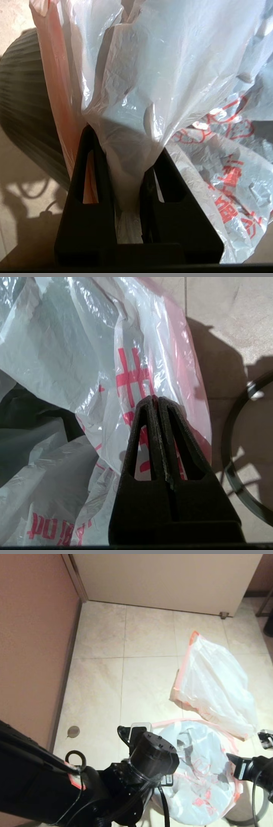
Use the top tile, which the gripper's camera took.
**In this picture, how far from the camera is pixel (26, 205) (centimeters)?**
About 48.6 cm.

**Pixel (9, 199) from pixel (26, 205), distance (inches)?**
About 1.5 in.

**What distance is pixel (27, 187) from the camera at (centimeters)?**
About 47.7 cm.

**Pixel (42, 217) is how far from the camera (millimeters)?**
About 506 mm.

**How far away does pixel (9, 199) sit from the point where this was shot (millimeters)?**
About 469 mm.

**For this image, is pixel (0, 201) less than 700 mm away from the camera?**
Yes.

